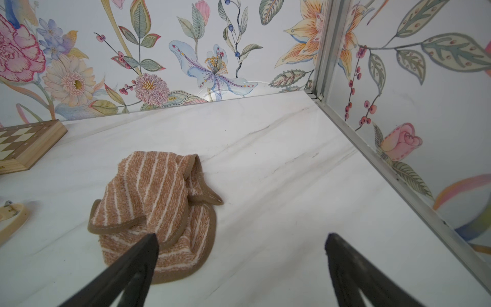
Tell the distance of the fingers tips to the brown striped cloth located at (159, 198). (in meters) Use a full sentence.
Right now, the brown striped cloth located at (159, 198) is 0.125 m from the gripper tips.

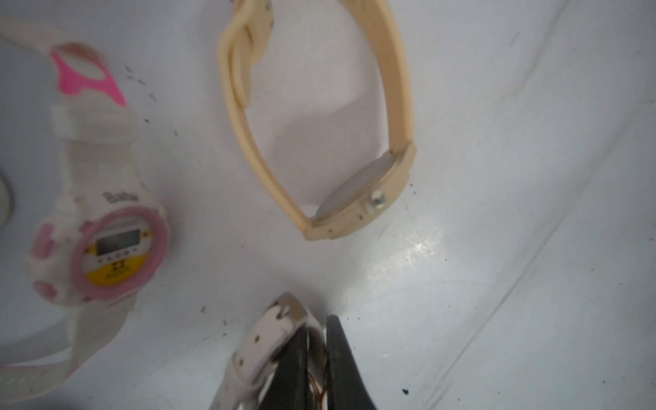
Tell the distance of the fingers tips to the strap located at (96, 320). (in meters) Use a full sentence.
Right now, the strap located at (96, 320) is 0.076 m from the gripper tips.

